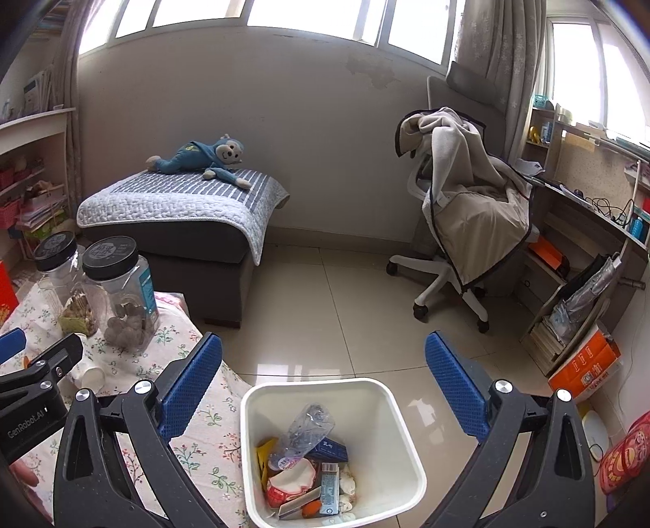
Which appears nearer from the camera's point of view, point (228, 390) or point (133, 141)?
point (228, 390)

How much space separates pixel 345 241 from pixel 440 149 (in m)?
0.73

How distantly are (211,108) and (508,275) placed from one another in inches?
68.69

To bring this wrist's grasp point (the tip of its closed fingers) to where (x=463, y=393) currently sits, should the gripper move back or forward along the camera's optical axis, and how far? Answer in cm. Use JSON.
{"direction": "back", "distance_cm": 5.7}

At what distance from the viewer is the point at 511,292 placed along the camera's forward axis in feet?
4.11

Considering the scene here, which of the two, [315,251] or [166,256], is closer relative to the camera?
[166,256]

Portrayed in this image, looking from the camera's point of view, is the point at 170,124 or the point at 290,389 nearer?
the point at 290,389

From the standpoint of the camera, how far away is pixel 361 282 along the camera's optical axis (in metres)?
1.10

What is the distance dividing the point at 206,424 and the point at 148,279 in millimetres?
225

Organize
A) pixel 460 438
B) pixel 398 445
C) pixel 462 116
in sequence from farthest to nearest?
1. pixel 462 116
2. pixel 460 438
3. pixel 398 445

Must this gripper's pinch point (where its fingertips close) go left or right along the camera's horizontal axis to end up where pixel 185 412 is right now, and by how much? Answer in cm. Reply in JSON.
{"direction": "left", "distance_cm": 5.1}

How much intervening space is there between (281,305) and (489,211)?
0.76 metres

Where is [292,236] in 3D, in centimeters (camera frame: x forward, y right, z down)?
(124.9, -16.4, -14.6)

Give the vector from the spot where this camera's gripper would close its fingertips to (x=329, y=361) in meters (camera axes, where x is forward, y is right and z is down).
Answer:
(0.569, 0.012, 0.244)

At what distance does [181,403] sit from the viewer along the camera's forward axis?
0.223 ft

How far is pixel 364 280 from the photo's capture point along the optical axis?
1106 millimetres

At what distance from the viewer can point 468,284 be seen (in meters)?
0.72

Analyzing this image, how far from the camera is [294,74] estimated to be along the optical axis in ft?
2.77

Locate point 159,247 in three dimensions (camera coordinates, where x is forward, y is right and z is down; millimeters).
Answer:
(526, -414, -46)

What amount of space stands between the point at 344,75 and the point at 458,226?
81.5 cm

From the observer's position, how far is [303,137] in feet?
3.32

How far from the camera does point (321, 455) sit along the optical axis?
0.38 metres

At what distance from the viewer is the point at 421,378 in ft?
2.25

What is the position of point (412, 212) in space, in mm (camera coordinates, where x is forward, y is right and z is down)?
(1286, 474, -290)

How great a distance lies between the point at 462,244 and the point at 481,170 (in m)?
0.33

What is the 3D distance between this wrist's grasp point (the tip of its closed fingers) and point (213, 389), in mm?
267

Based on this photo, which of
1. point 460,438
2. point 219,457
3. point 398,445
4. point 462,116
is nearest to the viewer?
point 219,457
